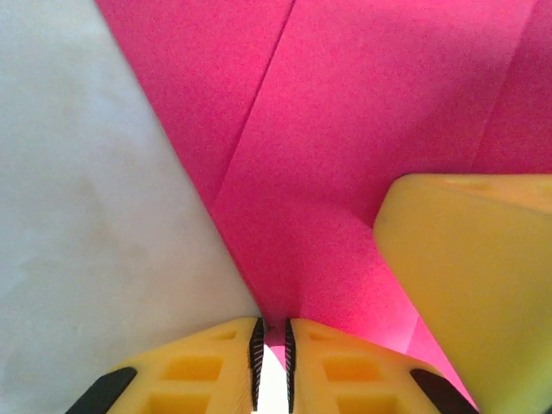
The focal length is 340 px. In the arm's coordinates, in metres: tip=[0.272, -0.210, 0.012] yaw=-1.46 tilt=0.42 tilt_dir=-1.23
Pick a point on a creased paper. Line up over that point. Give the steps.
Creased paper: at (345, 147)
Spot straight below the gripper: (273, 333)
Offset right in the image ≈ 0.016 m
Offset up in the image ≈ 0.051 m
Image right, in the arm's axes = (cos(yaw), sin(yaw)) = (cos(-1.46), sin(-1.46)) = (0.111, -0.994)
Image up, in the arm's axes = (-sin(yaw), cos(yaw)) = (0.994, 0.111)
Move = offset right × image right + offset up × image up = 0.016 × (0.111, -0.994) + 0.051 × (0.994, 0.111) = (0.052, -0.010) m
New position = tip + move = (0.272, -0.210) + (0.052, -0.010) = (0.324, -0.220) m
Distance to move = √(0.052² + (-0.010)²) = 0.053 m
Lined up already (within 0.02 m)? 0.053 ≥ 0.02, so no
